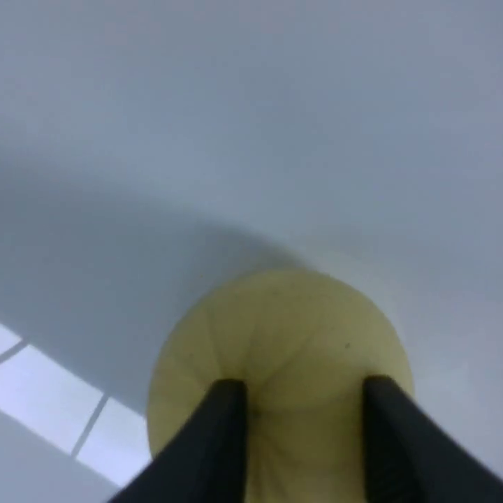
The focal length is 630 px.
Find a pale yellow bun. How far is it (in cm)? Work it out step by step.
Position in the image: (287, 332)
Opposite edges: (249, 454), (328, 277)
Size in pixels = sqrt((328 - 249)^2 + (454 - 277)^2) = 194 px
Real size: about 3.7 cm
Distance = focal length * real size / size in pixels = 630 * 3.7 / 194 = 12.0 cm
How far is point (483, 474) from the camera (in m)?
0.082
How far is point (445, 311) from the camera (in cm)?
14.3
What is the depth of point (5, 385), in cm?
16.6
